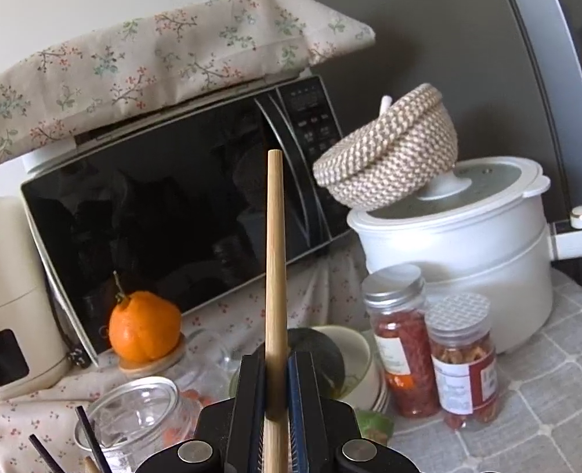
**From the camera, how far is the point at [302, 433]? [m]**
around 0.083 m

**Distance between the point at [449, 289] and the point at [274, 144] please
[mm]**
around 321 mm

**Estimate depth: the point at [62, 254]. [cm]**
around 47.3 cm

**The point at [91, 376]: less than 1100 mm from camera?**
yes

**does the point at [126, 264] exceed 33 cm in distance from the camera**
yes

